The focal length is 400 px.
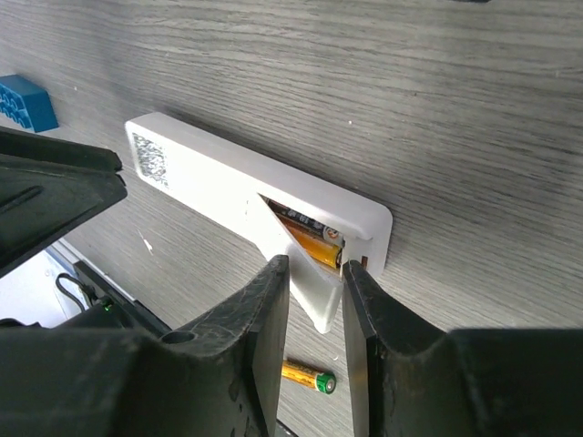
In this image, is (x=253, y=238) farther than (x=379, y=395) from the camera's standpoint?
Yes

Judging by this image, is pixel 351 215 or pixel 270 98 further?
pixel 270 98

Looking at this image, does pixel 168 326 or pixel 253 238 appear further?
pixel 168 326

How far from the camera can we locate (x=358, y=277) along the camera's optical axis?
11.7 cm

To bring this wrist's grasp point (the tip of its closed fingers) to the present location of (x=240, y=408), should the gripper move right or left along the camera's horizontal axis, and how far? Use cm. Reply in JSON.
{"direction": "left", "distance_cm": 1.7}

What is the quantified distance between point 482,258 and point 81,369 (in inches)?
4.99

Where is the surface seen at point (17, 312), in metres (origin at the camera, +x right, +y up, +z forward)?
(-0.457, -0.158, 0.692)

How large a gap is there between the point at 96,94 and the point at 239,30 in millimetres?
160

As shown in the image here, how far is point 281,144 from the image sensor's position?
0.570 ft

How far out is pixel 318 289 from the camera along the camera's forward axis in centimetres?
14.6

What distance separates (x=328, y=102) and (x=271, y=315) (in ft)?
0.28

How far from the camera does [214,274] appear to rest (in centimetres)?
27.4

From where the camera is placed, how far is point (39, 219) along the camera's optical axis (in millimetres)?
193

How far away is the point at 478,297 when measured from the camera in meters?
0.14

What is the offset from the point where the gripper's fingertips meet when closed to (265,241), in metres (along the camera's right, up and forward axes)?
(-0.020, 0.008, 0.019)

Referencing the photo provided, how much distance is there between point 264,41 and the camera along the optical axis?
0.510 ft

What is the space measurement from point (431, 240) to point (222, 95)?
115 mm

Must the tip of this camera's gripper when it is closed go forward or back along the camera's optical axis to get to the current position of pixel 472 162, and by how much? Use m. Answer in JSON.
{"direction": "back", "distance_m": 0.031}

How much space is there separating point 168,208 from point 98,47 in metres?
0.11

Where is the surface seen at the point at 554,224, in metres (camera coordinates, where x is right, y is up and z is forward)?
(0.077, -0.002, 0.109)

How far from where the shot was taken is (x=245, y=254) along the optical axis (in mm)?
235

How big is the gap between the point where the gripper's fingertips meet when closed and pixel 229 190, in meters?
0.05

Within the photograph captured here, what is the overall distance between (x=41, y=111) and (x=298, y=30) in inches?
11.32

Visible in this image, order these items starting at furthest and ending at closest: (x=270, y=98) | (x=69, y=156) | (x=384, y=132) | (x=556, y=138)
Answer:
(x=69, y=156) > (x=270, y=98) > (x=384, y=132) > (x=556, y=138)

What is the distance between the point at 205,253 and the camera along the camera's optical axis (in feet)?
0.89

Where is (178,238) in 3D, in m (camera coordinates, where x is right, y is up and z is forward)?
(-0.079, -0.014, 0.287)

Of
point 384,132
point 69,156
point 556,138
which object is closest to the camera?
point 556,138
